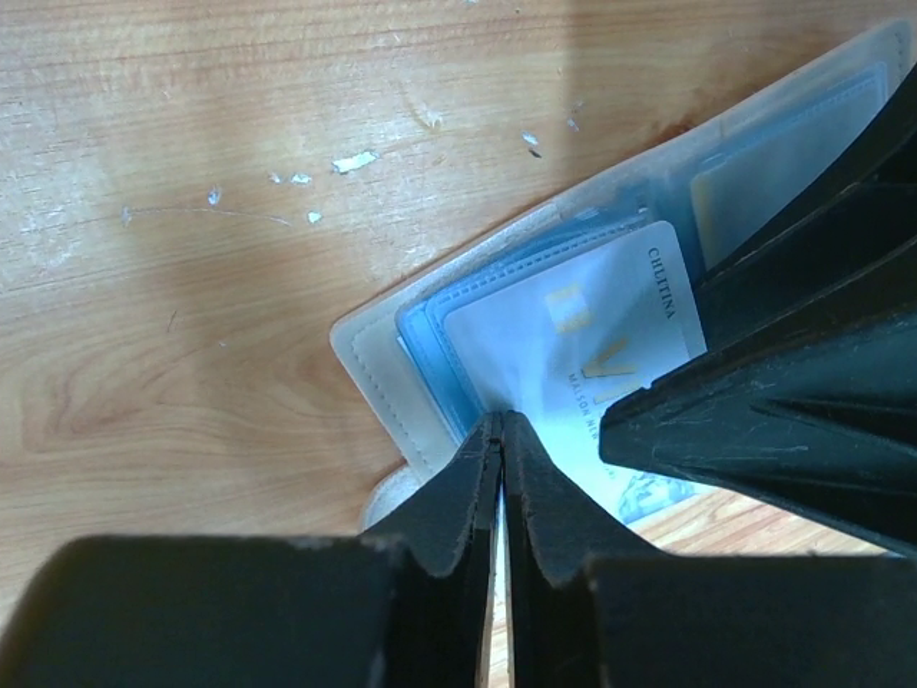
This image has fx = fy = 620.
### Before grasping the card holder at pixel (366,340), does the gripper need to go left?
yes

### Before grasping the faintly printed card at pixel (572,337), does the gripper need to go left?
no

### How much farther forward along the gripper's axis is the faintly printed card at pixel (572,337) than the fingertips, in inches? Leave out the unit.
0.5

